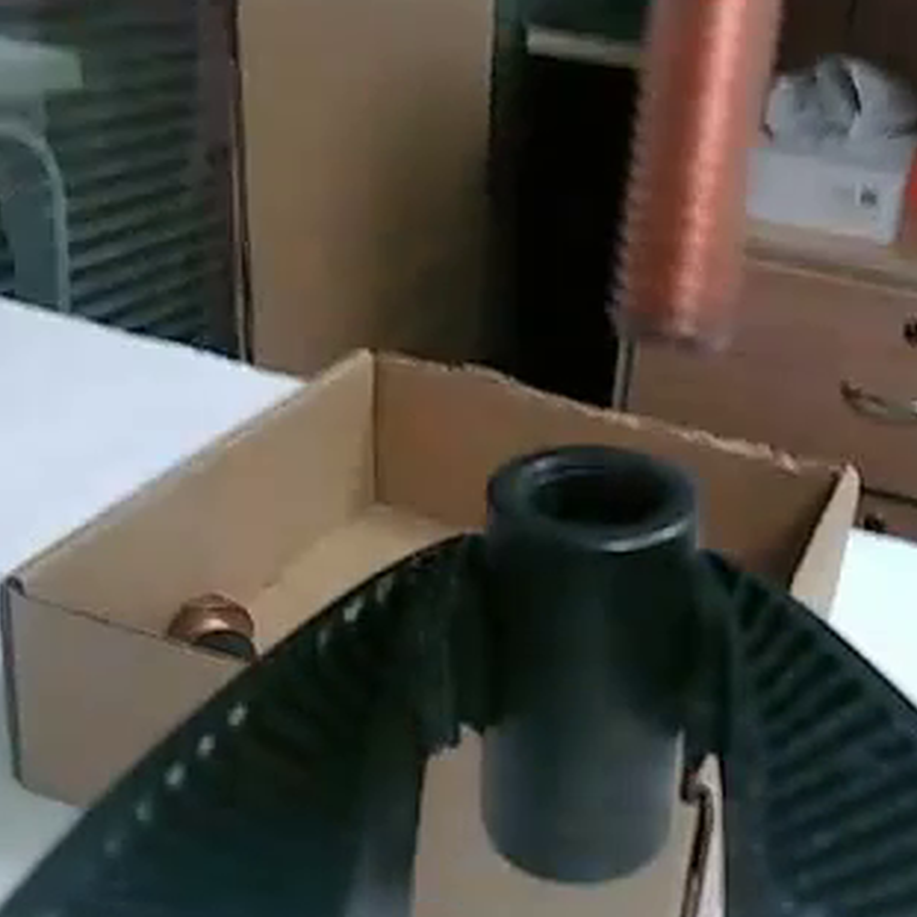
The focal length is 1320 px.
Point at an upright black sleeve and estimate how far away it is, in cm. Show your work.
Location: (588, 667)
Edge pixels: (586, 886), (600, 447)
Size in the image = sqrt((600 - 586)^2 + (886 - 447)^2) = 439 px
True size: about 4.3 cm
Depth = focal length * true size / size in the image = 1320 * 4.3 / 439 = 12.9 cm
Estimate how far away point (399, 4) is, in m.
1.364
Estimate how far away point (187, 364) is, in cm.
52.0
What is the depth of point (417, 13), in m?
1.398
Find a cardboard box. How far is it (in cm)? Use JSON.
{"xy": [101, 679], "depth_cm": 26.8}
